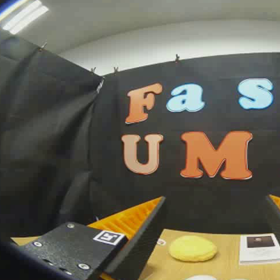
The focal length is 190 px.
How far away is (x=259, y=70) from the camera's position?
75.0 centimetres

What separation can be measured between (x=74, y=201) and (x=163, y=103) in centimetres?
91.0

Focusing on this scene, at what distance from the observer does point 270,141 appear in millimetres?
675

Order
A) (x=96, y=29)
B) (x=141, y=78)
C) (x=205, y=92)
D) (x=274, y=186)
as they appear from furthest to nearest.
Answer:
(x=96, y=29) → (x=141, y=78) → (x=205, y=92) → (x=274, y=186)

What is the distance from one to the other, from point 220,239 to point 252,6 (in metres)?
1.984

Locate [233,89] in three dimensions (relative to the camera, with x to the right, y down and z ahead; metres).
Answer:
(0.442, -0.290, 0.808)

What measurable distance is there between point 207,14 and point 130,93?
1.115m

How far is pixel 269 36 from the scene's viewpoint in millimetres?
1016

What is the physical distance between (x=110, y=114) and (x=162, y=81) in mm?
415

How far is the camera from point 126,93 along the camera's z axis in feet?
3.894

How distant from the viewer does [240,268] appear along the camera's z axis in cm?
44.6

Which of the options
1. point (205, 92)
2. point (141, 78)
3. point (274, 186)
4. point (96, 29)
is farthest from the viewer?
point (96, 29)

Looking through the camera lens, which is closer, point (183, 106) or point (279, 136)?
point (279, 136)

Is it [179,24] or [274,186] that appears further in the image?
[179,24]

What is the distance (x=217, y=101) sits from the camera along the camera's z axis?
0.841m

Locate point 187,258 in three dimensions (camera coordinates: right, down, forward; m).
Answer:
(0.114, 0.473, 0.525)

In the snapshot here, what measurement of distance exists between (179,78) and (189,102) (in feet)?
0.642

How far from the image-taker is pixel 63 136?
46.08 inches

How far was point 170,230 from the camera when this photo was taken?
0.859 meters

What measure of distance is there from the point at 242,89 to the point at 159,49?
0.909m

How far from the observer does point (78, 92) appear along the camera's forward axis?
4.169 feet

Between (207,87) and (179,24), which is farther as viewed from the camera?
(179,24)

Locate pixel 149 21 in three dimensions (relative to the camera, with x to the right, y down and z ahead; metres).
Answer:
(-0.037, -1.257, 1.476)
